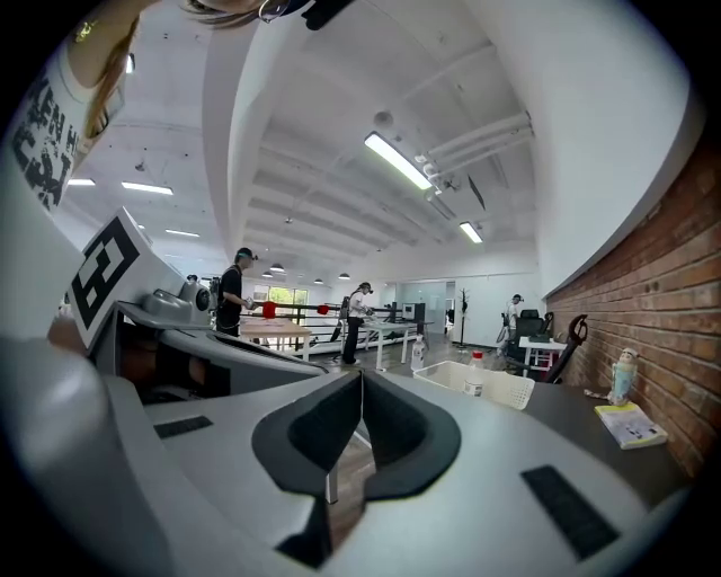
**For this image, determine the depth of point <391, 185>. Use feet.**
10.3 ft

**Along the viewing direction, how far away is point <327, 347>, in feet?**
12.0 ft

**Can you tell how far point <492, 158> is from the camera, in feet?**
5.7 ft

**What's the distance from my viewpoint to point <258, 272>, in feet?**
19.9 ft

**Estimate how far from the lens point <312, 299> is. Use feet.**
20.9 ft

